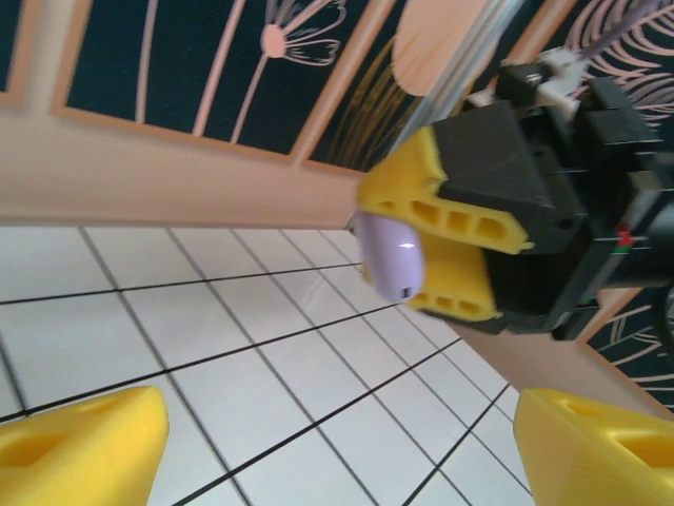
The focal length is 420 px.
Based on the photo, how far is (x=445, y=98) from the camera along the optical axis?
2.506 ft

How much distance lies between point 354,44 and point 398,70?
12.3 centimetres

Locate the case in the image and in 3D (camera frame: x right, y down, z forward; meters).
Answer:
[388,253], at (0.021, -0.001, 0.163)

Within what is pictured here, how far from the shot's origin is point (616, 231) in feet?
0.468

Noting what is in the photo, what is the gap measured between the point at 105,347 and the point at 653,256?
14.30 inches

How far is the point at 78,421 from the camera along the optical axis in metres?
0.071

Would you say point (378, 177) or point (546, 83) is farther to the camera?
point (546, 83)

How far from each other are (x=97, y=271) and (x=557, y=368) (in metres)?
0.681

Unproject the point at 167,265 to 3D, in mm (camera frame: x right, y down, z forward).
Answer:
(-184, 11, 459)

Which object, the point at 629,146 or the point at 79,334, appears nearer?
the point at 629,146

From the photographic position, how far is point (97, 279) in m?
0.388

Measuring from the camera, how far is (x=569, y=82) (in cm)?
21.0

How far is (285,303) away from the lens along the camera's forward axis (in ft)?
1.701

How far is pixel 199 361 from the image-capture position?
375mm

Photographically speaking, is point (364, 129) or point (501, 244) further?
point (364, 129)

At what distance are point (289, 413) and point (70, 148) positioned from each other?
0.335 metres

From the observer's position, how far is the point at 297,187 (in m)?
0.692

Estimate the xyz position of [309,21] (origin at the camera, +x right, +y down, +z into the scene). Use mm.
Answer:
(-31, -280, 497)
